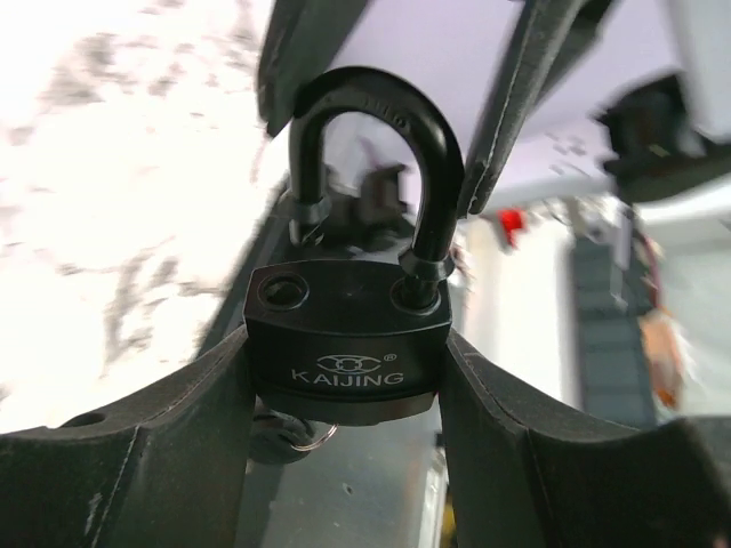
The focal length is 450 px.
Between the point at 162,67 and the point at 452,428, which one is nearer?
the point at 452,428

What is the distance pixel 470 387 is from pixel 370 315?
0.031 meters

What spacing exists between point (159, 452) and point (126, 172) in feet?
1.130

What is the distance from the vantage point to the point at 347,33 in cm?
9.1

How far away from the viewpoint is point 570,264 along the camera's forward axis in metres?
2.626

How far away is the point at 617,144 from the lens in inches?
15.14

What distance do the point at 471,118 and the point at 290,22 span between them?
28.76 inches

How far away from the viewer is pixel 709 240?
254.4cm

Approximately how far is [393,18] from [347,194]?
0.262 meters

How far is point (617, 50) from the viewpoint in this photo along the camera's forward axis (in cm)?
51.0

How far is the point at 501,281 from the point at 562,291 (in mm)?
352

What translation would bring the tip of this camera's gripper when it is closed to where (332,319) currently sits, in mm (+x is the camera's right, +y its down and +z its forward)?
(-3, -9, -37)

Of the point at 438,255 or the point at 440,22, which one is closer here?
the point at 438,255

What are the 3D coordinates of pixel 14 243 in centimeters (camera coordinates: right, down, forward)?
(-22.5, -2.3, 28.1)

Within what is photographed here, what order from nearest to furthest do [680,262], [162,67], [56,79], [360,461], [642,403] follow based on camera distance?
[56,79] → [162,67] → [360,461] → [642,403] → [680,262]

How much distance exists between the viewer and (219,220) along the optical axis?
1.434ft

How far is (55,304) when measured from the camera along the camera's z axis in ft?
0.977

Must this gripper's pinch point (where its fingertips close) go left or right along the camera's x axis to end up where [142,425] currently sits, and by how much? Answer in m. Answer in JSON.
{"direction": "left", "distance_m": 0.029}

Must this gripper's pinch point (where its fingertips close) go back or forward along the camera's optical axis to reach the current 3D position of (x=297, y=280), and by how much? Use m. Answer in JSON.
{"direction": "back", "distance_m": 0.031}

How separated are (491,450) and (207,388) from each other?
0.190 ft

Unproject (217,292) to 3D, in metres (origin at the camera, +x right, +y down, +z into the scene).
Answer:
(-0.144, 0.013, 0.425)

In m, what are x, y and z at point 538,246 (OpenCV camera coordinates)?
(1.058, -0.209, 2.777)

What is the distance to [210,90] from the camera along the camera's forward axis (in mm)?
447

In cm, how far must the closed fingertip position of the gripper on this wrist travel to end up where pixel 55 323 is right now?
25.1

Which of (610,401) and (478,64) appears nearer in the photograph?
(478,64)

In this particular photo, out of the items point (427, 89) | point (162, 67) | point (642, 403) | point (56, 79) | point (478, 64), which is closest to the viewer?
point (56, 79)

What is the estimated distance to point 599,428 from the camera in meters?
0.065
